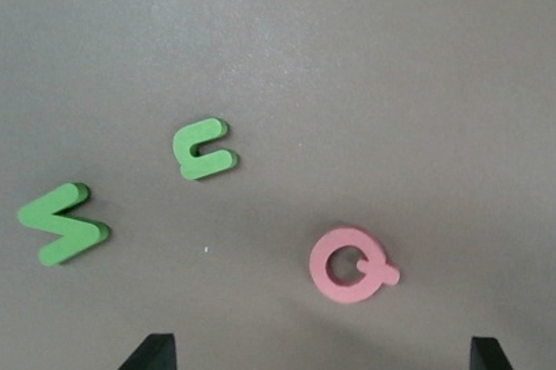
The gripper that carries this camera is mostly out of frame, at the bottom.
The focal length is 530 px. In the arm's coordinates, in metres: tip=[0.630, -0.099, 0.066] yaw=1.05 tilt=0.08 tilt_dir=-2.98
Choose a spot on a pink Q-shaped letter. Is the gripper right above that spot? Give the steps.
Pink Q-shaped letter: at (373, 266)
Where the gripper would land: (341, 304)
Offset right in the image ≈ 0.015 m
Offset up in the image ≈ 0.019 m
Image right, in the arm's axes = (cos(yaw), sin(yaw)) = (cos(1.05), sin(1.05)) = (0.498, 0.867)
Image up, in the arm's axes = (-sin(yaw), cos(yaw)) = (-0.867, 0.498)
Move = offset right × image right + offset up × image up = 0.015 × (0.498, 0.867) + 0.019 × (-0.867, 0.498) = (-0.009, 0.022) m
Goal = tip + move = (0.630, -0.099) + (-0.009, 0.022) = (0.621, -0.077) m
Distance to move = √((-0.009)² + 0.022²) = 0.024 m
Lined up (within 0.02 m)? 0.024 ≥ 0.02, so no
